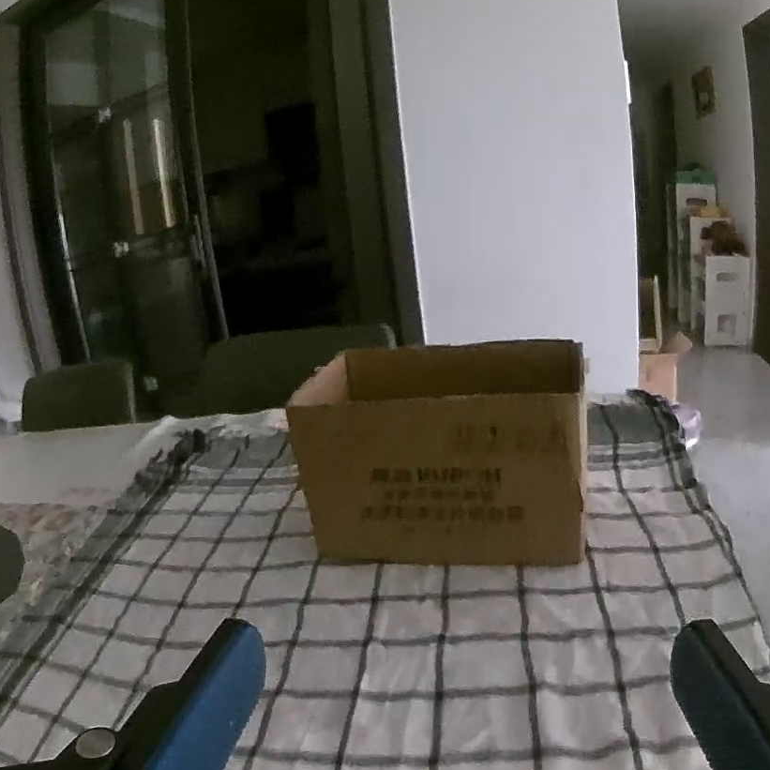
The real width of the box @ x=446, y=452 is roughly 230 millimetres.
The distance from the camera to the box @ x=446, y=452 comes out to 428 millimetres.
